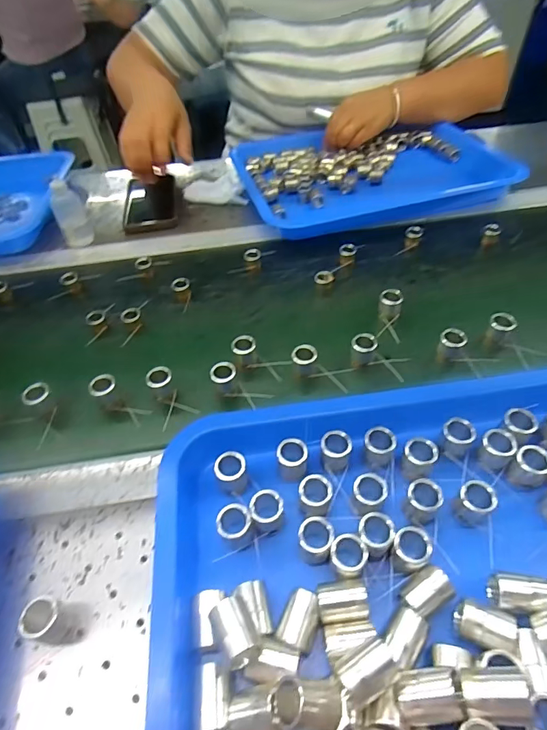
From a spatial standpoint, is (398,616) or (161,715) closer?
(161,715)

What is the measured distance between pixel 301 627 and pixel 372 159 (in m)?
0.651

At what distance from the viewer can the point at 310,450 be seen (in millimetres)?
339

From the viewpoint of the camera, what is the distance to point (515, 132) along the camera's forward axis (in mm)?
2203

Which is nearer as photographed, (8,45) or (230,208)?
(230,208)

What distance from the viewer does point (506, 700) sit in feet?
0.701

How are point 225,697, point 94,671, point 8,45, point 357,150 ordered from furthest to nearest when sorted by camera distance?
1. point 8,45
2. point 357,150
3. point 94,671
4. point 225,697

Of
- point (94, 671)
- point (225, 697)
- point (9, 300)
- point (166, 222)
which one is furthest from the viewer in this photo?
point (166, 222)

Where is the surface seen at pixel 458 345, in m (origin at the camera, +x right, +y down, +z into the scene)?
(0.175, -0.019, 0.405)

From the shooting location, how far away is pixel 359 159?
2.210 ft

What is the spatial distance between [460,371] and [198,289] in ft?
0.989

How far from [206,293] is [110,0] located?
1864 millimetres

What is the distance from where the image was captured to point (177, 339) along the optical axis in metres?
0.447

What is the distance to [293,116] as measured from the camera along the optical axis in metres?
0.724

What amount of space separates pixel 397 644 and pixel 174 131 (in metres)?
0.582

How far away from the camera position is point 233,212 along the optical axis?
622 millimetres

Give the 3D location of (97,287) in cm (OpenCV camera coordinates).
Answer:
(-21.5, -9.6, 52.3)

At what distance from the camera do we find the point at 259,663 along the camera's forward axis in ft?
0.820

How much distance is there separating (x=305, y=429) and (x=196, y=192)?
0.463 meters

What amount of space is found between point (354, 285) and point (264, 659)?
1.248 ft

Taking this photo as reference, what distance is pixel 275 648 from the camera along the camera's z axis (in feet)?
0.825

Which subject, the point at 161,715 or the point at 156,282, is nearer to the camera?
the point at 161,715

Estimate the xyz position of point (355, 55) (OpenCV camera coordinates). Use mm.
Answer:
(138, -523, 707)
